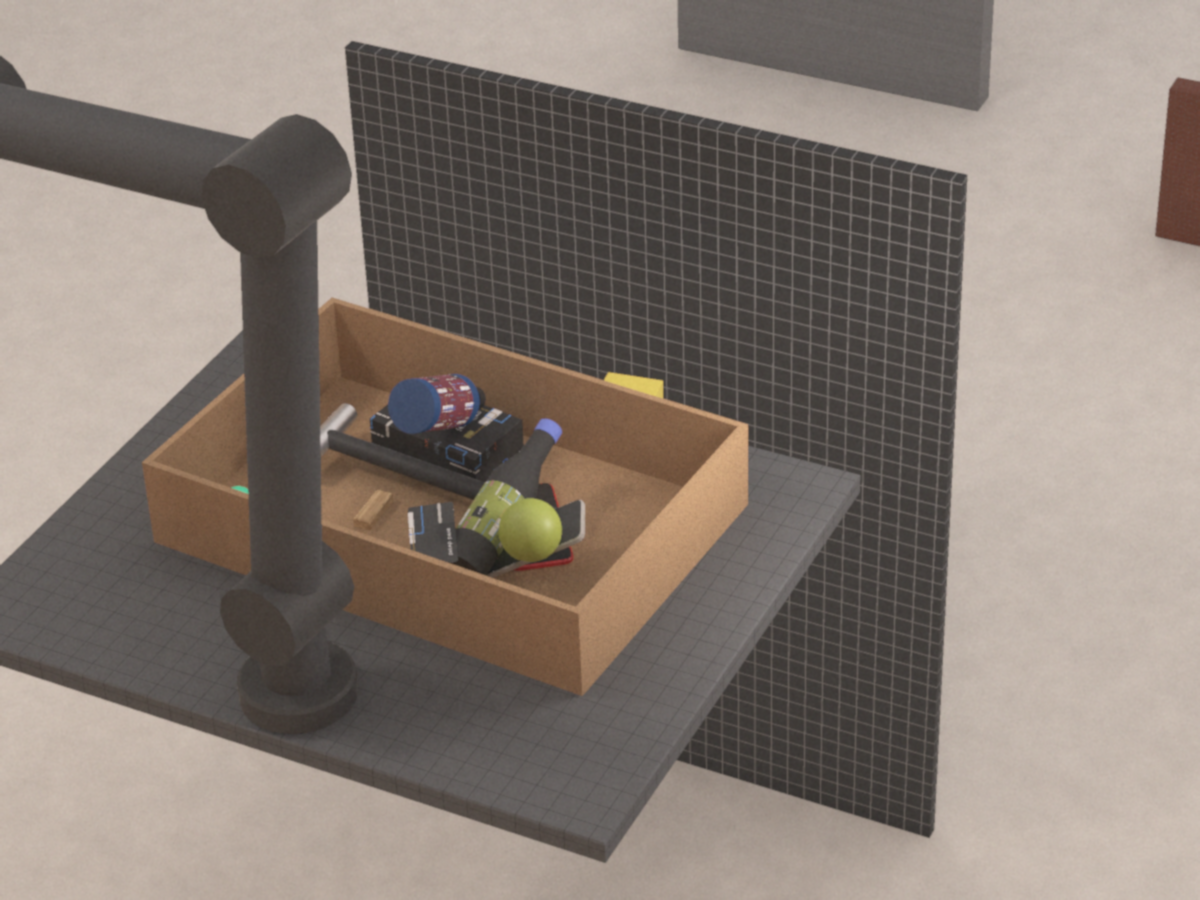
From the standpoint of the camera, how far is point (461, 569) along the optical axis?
3.30 meters

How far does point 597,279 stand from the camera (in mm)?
4030

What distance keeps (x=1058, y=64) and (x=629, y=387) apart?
2.80 metres

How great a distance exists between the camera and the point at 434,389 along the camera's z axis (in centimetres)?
350.8

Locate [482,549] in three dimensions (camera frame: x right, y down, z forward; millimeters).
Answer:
(-137, 116, 3422)

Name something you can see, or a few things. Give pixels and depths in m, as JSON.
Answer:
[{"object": "card", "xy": [433, 531], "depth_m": 3.432}, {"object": "block", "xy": [373, 510], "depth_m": 3.558}]

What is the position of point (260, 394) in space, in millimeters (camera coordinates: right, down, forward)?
(-348, -57, 3005)

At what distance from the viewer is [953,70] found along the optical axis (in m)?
6.02

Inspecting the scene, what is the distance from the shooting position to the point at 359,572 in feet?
11.09

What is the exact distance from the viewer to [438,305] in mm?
4192

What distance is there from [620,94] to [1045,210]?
38.13 inches

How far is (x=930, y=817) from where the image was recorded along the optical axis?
4.32 m

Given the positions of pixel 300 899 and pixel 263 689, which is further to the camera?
pixel 300 899

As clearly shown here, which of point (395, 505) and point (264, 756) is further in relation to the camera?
point (264, 756)

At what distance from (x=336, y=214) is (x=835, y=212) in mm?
2188

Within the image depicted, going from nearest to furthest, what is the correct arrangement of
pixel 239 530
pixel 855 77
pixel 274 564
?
pixel 274 564 < pixel 239 530 < pixel 855 77

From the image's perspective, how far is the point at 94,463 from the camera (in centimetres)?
516.0

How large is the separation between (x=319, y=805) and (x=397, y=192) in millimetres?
967
